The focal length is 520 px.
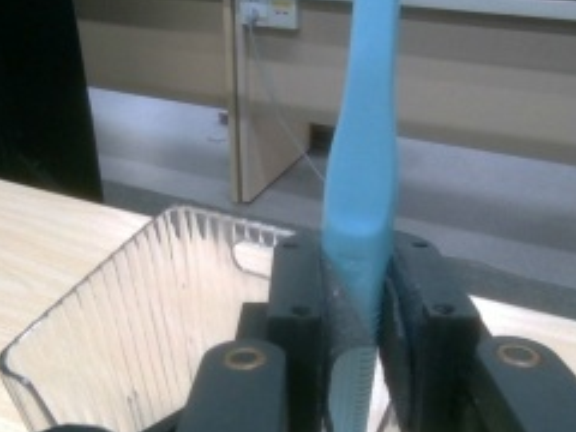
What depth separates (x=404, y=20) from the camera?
131.2 cm

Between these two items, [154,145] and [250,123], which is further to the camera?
[154,145]

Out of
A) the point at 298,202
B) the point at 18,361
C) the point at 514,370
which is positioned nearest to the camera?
the point at 514,370

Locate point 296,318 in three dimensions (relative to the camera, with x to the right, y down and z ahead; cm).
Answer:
(0.1, 1.5, 7.5)

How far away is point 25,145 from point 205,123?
1.213 meters

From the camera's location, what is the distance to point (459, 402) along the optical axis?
0.251ft

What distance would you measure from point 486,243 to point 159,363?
1.550 m

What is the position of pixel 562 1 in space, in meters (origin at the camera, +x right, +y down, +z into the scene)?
(0.434, -0.339, 0.823)

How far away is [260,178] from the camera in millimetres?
1777

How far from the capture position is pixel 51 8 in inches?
42.97

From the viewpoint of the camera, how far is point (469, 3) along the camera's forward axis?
1.205 m

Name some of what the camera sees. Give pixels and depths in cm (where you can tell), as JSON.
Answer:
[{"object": "clear ribbed plastic box", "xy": [142, 313]}, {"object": "light blue toothbrush", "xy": [361, 169], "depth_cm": 8.8}]

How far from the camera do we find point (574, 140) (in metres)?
1.279

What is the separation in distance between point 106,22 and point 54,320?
1681 millimetres

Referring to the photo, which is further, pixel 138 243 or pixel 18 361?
pixel 138 243

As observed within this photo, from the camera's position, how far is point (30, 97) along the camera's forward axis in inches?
48.03

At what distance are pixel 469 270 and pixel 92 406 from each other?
144.1cm

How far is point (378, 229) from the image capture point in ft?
0.294
